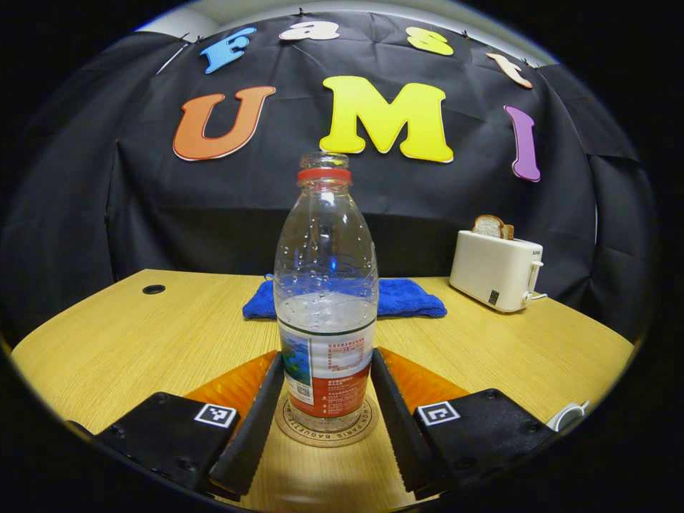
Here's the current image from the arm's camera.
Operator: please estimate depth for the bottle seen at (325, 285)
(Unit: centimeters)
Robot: Estimated at 10.5cm.
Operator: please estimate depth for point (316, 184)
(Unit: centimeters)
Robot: Estimated at 10.9cm.
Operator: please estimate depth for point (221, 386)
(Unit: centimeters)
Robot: Estimated at 8.8cm.
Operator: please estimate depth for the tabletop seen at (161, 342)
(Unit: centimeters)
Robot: Estimated at 19.7cm.
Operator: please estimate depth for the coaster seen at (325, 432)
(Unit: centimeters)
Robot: Estimated at 11.8cm.
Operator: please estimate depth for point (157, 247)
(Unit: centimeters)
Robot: Estimated at 47.6cm.
